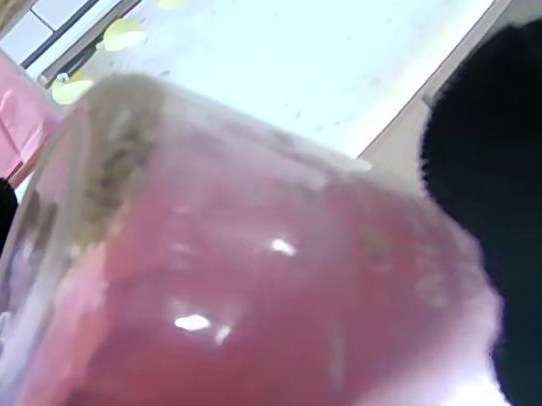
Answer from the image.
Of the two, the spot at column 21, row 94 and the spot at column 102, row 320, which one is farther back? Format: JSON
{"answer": "spot at column 21, row 94"}

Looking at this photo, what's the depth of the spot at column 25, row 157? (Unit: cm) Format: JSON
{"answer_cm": 19.8}

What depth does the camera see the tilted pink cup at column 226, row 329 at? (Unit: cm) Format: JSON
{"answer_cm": 6.9}

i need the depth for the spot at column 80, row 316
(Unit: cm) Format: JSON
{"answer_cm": 6.3}

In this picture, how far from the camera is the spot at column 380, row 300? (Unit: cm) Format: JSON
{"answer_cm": 8.1}

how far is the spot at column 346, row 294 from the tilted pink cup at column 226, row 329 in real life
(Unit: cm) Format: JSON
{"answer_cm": 1.8}

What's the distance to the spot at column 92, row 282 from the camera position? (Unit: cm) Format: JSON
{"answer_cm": 6.3}

